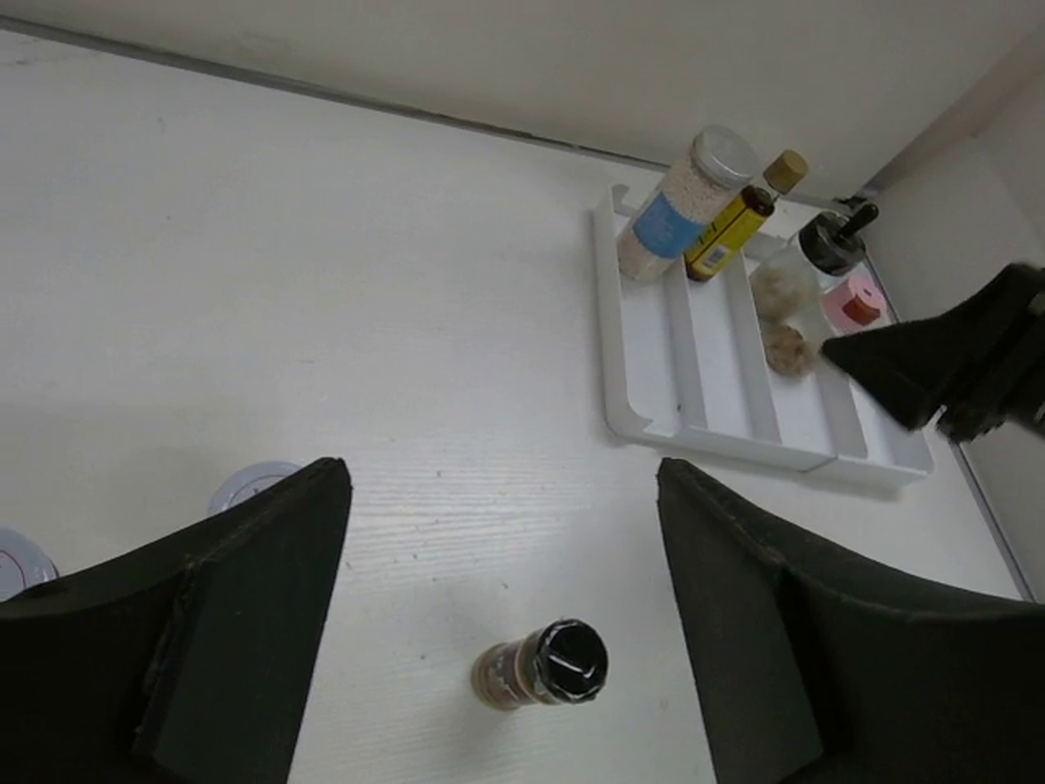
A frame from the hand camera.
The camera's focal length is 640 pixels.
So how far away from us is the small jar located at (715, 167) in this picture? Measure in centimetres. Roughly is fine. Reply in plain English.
The small jar located at (715, 167) is at a depth of 51 cm.
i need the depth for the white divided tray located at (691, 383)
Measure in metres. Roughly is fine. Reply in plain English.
The range from the camera to the white divided tray located at (691, 383) is 0.58 m.
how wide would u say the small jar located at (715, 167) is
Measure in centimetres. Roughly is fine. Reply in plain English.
From the image, the width of the small jar located at (715, 167) is estimated at 5 cm.
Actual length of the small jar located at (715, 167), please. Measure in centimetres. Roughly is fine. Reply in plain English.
Along its longest axis, the small jar located at (715, 167) measures 16 cm.
